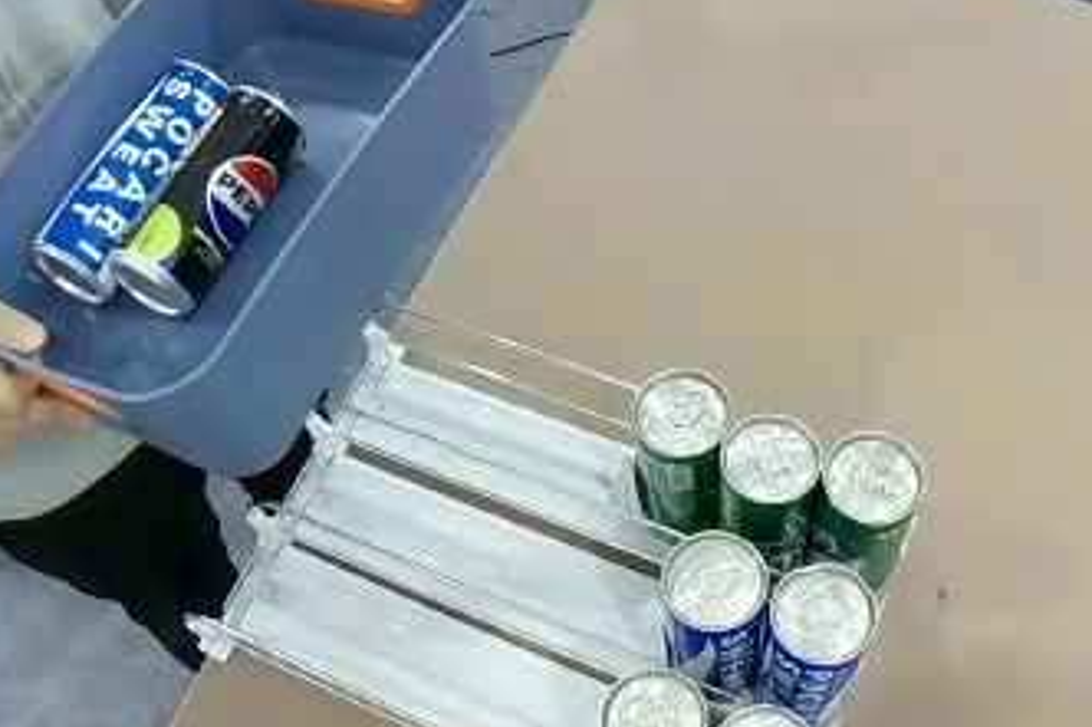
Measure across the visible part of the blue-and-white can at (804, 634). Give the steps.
Physical span ≈ 4.7 cm
Edges: (770, 619), (859, 659)
Apparent span = √((859 − 770)² + (659 − 619)²) = 98 px
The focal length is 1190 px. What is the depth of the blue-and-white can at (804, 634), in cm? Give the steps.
Depth = focal length × physical span / apparent span = 1190 × 4.7 / 98 = 57.1 cm
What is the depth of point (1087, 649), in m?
0.682
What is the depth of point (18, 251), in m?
0.549
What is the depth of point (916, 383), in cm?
76.6
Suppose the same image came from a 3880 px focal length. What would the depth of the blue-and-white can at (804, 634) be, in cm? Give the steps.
Depth = focal length × physical span / apparent span = 3880 × 4.7 / 98 = 186.1 cm
